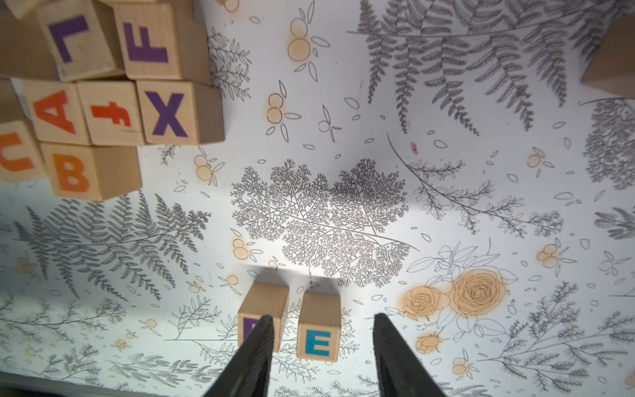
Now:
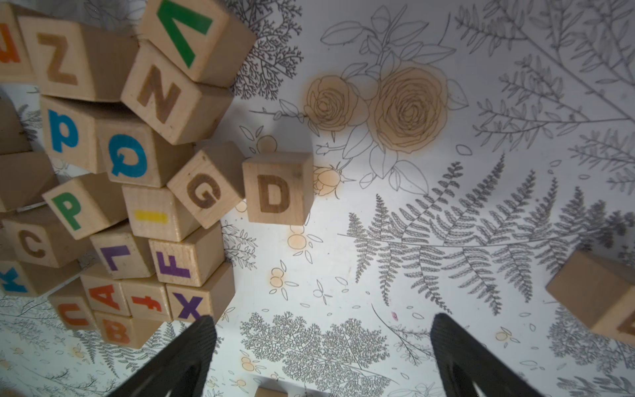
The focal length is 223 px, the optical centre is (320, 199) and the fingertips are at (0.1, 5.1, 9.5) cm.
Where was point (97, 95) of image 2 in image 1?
out of view
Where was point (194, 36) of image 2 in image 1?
out of view
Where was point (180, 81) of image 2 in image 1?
out of view
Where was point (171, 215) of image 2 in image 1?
out of view
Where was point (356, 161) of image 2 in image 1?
out of view
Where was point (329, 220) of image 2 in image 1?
[337, 12]
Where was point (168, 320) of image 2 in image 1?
[140, 140]
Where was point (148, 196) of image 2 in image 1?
out of view
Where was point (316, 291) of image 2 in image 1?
[321, 123]
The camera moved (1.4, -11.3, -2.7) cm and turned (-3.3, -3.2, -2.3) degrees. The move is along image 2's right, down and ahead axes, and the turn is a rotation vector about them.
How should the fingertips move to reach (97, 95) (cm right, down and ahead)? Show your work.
Match in image 1: out of view, so can't triangulate
Depth by eye ≈ 10.3 cm
Right of the camera ≈ -10.4 cm
Down from the camera ≈ -4.5 cm
Offset = (right, down, depth) − fingertips = (-10.4, -4.5, 10.3) − (0.1, 5.1, 9.5) = (-10.5, -9.6, 0.8) cm
Would the fingertips close on that exact spot? no
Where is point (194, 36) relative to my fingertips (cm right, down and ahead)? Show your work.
Match in image 1: out of view, so can't triangulate
Depth by eye ≈ 8.9 cm
Right of the camera ≈ -5.1 cm
Down from the camera ≈ -6.1 cm
Offset = (right, down, depth) − fingertips = (-5.1, -6.1, 8.9) − (0.1, 5.1, 9.5) = (-5.2, -11.2, -0.6) cm
Would the fingertips close on that exact spot? no
